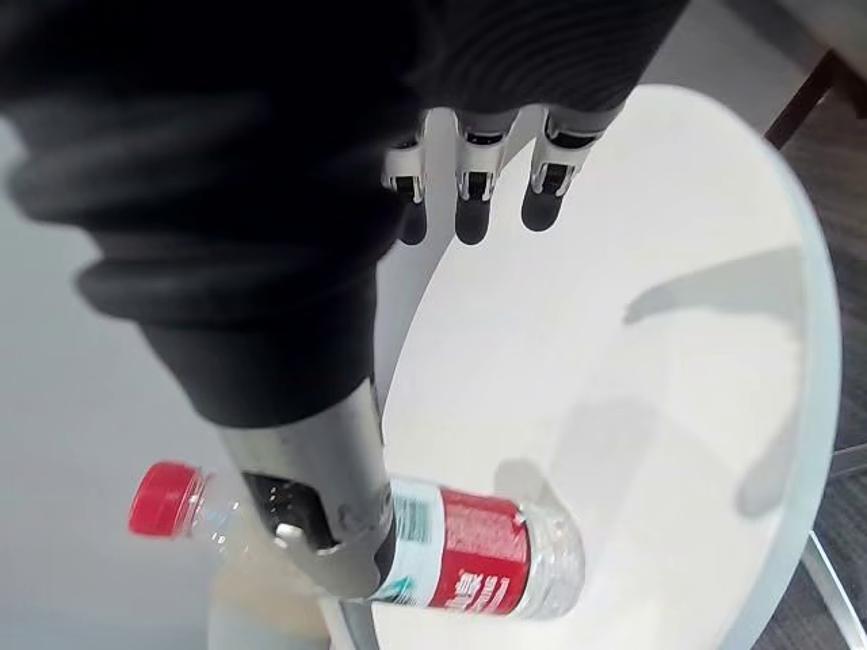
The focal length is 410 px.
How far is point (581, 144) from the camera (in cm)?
11.9
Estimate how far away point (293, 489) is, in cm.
7.5
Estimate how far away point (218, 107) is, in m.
0.039
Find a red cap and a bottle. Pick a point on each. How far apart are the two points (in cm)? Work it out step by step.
Red cap: pixel (170, 484), depth: about 19.3 cm
Bottle: pixel (474, 554), depth: about 20.8 cm
Offset across the image: about 15.1 cm
Depth offset = 20.8 - 19.3 = 1.5 cm
Straight-line distance = sqrt(offset across the image^2 + depth offset^2) = sqrt(15.1^2 + 1.5^2) = 15.2 cm
